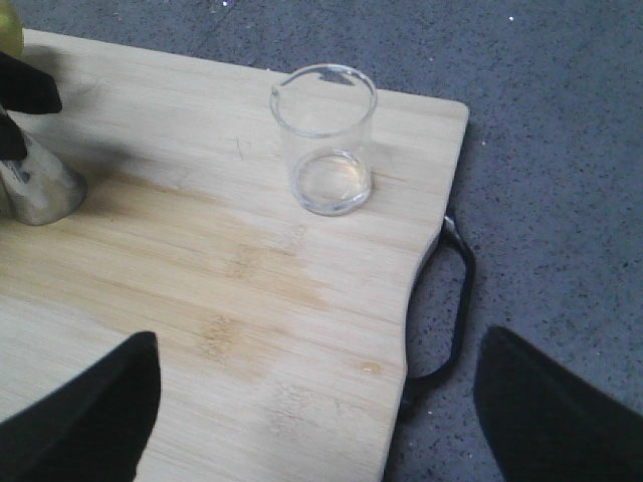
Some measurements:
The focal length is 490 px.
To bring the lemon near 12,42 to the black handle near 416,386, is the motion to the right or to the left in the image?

right

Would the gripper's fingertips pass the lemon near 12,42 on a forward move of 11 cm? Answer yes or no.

no

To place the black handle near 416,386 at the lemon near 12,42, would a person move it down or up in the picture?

up

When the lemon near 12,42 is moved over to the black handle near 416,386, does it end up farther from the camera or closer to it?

closer

